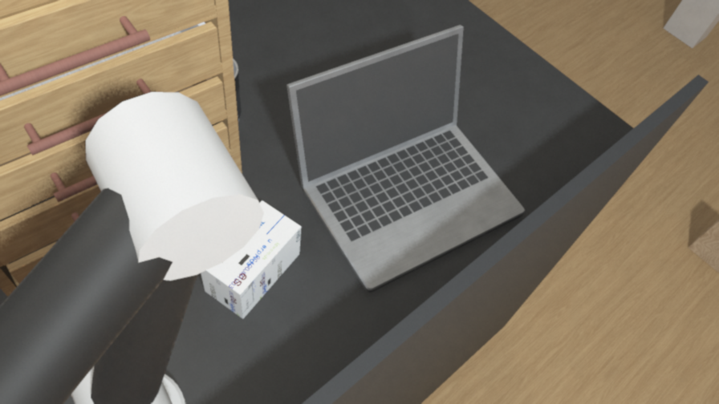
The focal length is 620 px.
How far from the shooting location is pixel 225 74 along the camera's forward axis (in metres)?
0.75

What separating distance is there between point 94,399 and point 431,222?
531 millimetres

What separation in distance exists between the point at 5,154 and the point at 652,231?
2.05m

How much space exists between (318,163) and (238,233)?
0.53 m

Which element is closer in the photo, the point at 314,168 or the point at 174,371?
the point at 174,371

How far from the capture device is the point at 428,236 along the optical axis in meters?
0.94

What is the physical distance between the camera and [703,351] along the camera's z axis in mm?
1910

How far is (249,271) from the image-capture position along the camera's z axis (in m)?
0.80

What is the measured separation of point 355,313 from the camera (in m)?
0.87

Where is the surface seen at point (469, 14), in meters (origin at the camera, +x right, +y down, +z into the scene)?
(0.224, -0.383, 1.253)

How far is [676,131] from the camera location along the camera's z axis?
241.0cm

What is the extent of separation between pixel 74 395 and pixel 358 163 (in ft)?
1.74

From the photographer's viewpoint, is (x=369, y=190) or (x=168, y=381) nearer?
(x=168, y=381)

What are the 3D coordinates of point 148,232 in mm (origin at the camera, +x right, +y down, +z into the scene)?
(-127, 18, 372)

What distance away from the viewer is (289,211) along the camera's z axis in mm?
951

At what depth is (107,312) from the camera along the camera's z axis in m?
0.38

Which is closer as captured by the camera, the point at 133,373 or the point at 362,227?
the point at 133,373
